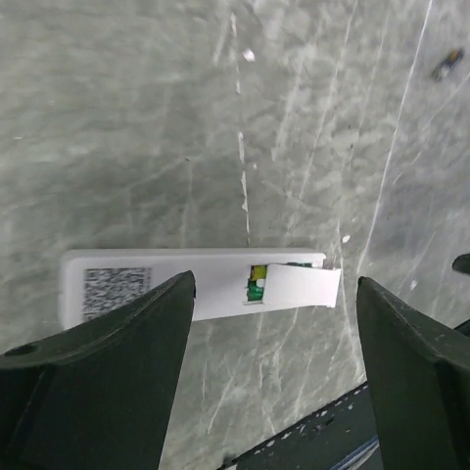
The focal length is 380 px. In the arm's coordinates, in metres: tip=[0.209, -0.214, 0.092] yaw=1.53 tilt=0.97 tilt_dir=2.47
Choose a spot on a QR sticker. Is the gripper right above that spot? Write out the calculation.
QR sticker: at (110, 289)
Going straight down, the gripper lands at: (202, 257)
Gap right in the picture ≈ -0.045 m
Gap up in the picture ≈ -0.010 m
Picture right, in the arm's axes = (cos(yaw), sin(yaw)) = (cos(1.53), sin(1.53)) = (0.041, 0.999)
Picture up, in the arm's axes = (-sin(yaw), cos(yaw)) = (-0.999, 0.041)
Move = gap right × picture right + gap up × picture up = -0.045 × (0.041, 0.999) + (-0.010) × (-0.999, 0.041) = (0.008, -0.045) m
New position = tip + move = (0.209, -0.214) + (0.008, -0.045) = (0.217, -0.259) m
Distance to move = √(0.008² + (-0.045)²) = 0.046 m
Lined up (within 0.02 m)? 0.046 ≥ 0.02, so no
